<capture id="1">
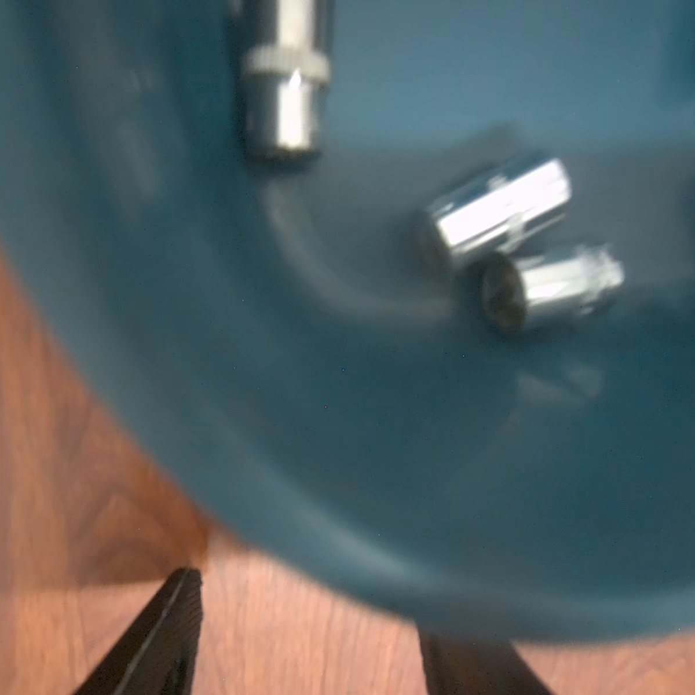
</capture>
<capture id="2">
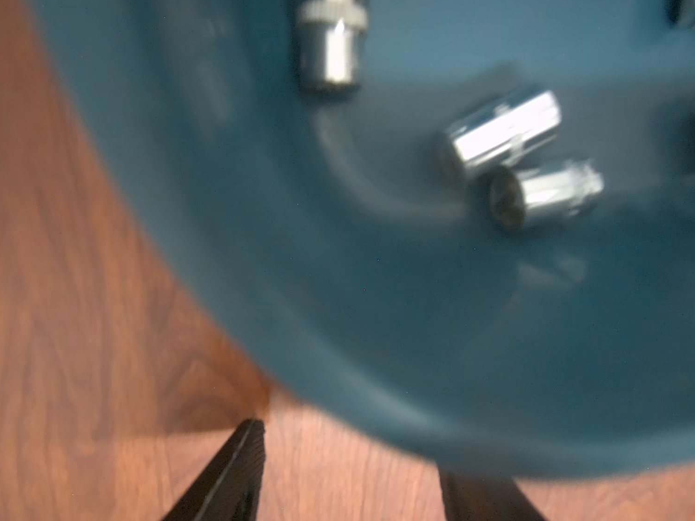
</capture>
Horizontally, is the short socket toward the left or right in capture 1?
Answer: right
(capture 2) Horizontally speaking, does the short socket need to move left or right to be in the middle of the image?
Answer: left
